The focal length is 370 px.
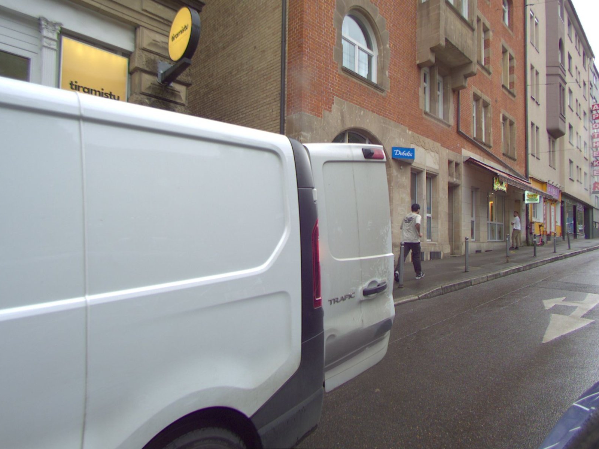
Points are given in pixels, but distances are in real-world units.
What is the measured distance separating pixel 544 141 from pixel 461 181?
13603mm

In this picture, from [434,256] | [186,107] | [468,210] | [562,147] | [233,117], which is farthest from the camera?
[562,147]

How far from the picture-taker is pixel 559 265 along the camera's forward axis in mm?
13450

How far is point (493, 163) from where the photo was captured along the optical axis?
1700 centimetres

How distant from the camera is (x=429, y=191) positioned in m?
13.9

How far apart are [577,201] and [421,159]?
2614 cm

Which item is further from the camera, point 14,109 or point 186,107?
point 186,107

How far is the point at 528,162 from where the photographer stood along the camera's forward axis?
2165 centimetres

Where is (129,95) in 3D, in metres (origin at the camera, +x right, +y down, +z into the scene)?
(-0.57, -0.42, 1.22)

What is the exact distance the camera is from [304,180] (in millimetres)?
1951

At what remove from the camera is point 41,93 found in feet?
3.86

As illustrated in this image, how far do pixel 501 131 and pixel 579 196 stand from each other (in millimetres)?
19598

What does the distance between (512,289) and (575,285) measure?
5.75 feet

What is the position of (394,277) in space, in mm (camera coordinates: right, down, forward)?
(2198, 1174, 8748)

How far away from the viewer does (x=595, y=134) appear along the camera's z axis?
38.2 metres

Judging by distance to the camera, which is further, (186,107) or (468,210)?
(468,210)

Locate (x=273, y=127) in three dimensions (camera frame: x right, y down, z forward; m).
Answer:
(-0.12, -0.42, 1.67)

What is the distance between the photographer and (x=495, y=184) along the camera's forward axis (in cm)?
1772

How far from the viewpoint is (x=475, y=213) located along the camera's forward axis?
54.7ft

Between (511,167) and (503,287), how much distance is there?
13.2 m

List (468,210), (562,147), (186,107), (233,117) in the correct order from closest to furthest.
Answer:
(186,107) → (233,117) → (468,210) → (562,147)

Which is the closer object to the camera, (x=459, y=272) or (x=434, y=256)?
(x=459, y=272)

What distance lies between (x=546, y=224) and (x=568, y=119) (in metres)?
8.37
